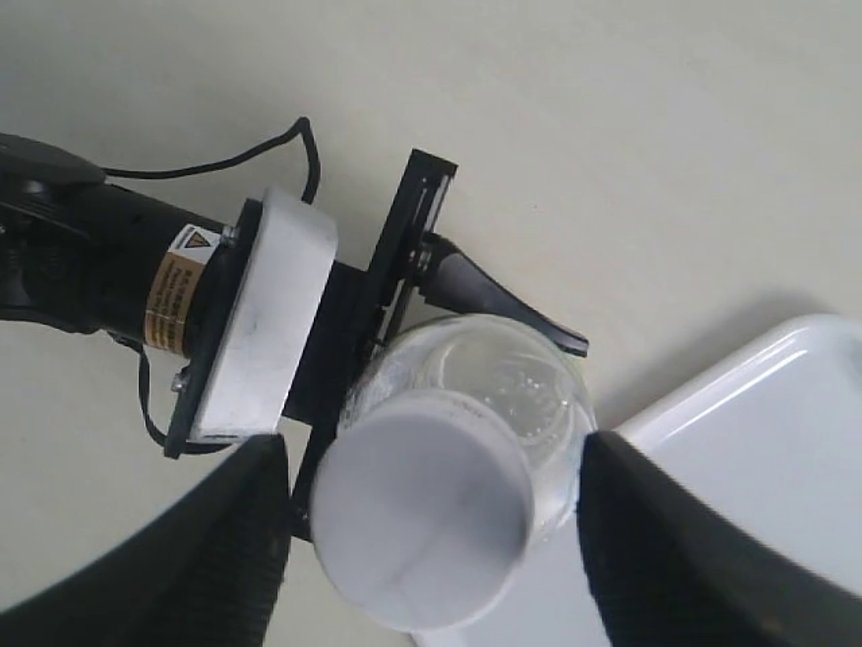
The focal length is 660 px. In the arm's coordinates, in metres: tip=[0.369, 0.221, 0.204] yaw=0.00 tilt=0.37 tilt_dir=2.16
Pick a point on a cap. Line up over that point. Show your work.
Cap: pixel (420, 510)
Going straight down, the gripper lands at: (437, 484)
Error right in the picture ≈ -0.001 m
Error up in the picture ≈ -0.002 m
Picture right, in the arm's axes = (cos(yaw), sin(yaw)) = (cos(0.00), sin(0.00)) = (1.000, 0.000)
Picture up, in the arm's axes = (-sin(yaw), cos(yaw)) = (0.000, 1.000)
Move = error right × picture right + error up × picture up = -0.001 × (1.000, 0.000) + (-0.002) × (0.000, 1.000) = (-0.001, -0.002) m
Goal = tip + move = (0.369, 0.221) + (-0.001, -0.002) = (0.368, 0.219) m
Length of the move = √((-0.001)² + (-0.002)²) = 0.002 m
Already lined up (within 0.02 m)? 0.002 < 0.02, so yes
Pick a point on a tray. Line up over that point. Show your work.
Tray: pixel (768, 406)
Going straight down, the gripper lands at: (437, 484)
Error right in the picture ≈ 0.119 m
Error up in the picture ≈ -0.024 m, after correcting for the viewing angle (in raw pixels, the point is above the landing spot)
Picture right, in the arm's axes = (cos(yaw), sin(yaw)) = (cos(0.00), sin(0.00)) = (1.000, 0.000)
Picture up, in the arm's axes = (-sin(yaw), cos(yaw)) = (0.000, 1.000)
Move = error right × picture right + error up × picture up = 0.119 × (1.000, 0.000) + (-0.024) × (0.000, 1.000) = (0.119, -0.024) m
Goal = tip + move = (0.369, 0.221) + (0.119, -0.024) = (0.488, 0.197) m
Length of the move = √(0.119² + (-0.024)²) = 0.121 m
Already lined up (within 0.02 m)? 0.121 ≥ 0.02, so no
